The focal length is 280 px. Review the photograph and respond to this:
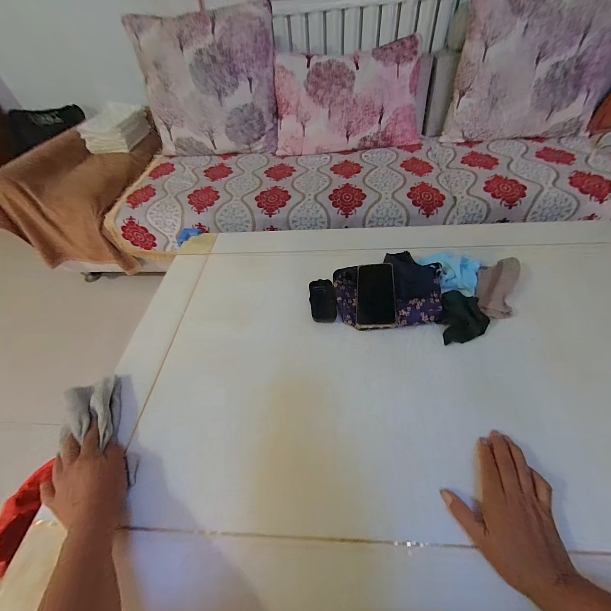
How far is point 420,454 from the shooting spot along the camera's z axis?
40.4 cm

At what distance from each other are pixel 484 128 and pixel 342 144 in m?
0.614

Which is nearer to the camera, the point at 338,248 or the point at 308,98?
the point at 338,248

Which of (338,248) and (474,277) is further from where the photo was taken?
(338,248)

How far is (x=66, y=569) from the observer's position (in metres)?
0.300

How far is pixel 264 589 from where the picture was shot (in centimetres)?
33.1

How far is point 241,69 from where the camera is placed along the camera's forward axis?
1110 millimetres

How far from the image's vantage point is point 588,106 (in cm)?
113.8

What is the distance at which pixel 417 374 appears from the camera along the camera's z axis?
1.589 feet

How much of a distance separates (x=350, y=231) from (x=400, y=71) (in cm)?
86.3

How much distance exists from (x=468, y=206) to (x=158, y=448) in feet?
3.761

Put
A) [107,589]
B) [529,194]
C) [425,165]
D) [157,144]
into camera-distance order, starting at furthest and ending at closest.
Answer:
[157,144] → [425,165] → [529,194] → [107,589]

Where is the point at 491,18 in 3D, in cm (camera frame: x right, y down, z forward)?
(67.0, -103.1, 99.0)

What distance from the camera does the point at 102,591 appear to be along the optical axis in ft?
0.981

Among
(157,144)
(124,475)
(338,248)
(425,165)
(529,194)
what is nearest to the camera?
(124,475)

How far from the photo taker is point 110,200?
1.115m

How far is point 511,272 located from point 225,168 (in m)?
1.167

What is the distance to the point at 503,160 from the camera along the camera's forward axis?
1102 millimetres

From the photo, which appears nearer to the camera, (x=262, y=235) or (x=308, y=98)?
(x=262, y=235)

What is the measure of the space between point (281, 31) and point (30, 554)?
1861 millimetres

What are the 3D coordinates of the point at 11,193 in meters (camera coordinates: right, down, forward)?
(-1.086, -0.412, 1.016)

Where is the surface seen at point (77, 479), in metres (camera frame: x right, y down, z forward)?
(-0.307, 0.234, 0.370)

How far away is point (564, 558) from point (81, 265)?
5.805 feet
